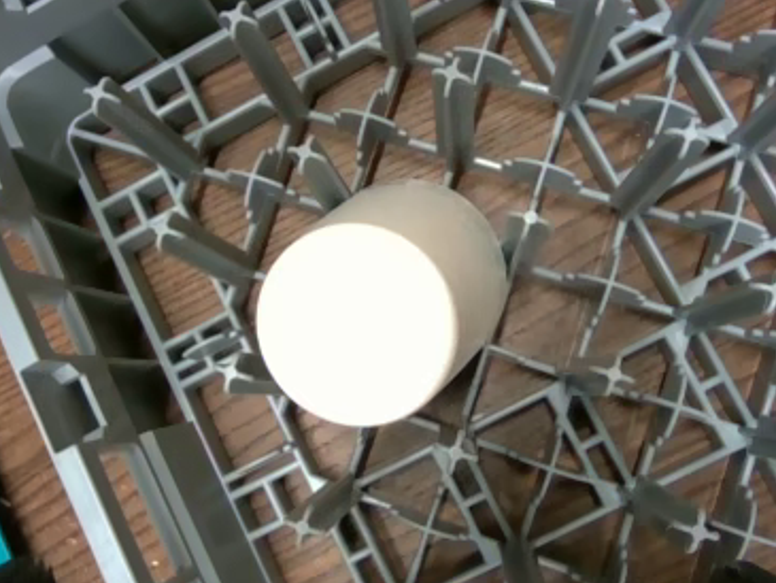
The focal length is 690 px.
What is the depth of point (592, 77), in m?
0.258
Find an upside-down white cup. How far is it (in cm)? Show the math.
Location: (381, 305)
Opposite edges: (309, 230), (455, 376)
Size in the image = sqrt((455 - 309)**2 + (376 - 230)**2) = 206 px
Real size ~ 5.6 cm
Depth = focal length * real size / size in the image = 690 * 5.6 / 206 = 18.8 cm
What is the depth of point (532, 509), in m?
0.282
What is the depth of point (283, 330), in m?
0.188
